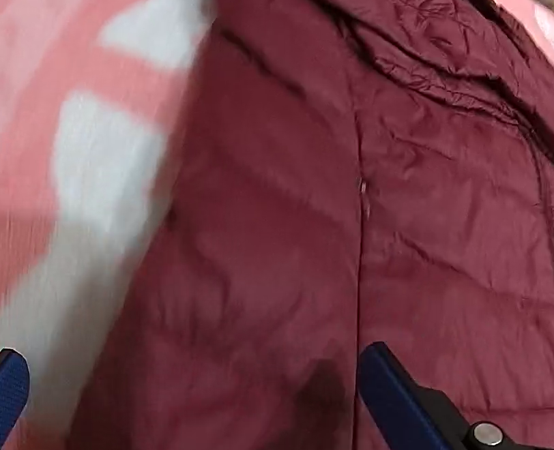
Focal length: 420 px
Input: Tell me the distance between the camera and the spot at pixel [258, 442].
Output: The distance from the camera to the spot at pixel [258, 442] comes out to 5.0 inches.
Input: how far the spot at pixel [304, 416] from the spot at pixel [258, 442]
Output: The spot at pixel [304, 416] and the spot at pixel [258, 442] sit about 0.7 inches from each other.
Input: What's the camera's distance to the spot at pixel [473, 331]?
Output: The range from the camera to the spot at pixel [473, 331] is 7.6 inches.
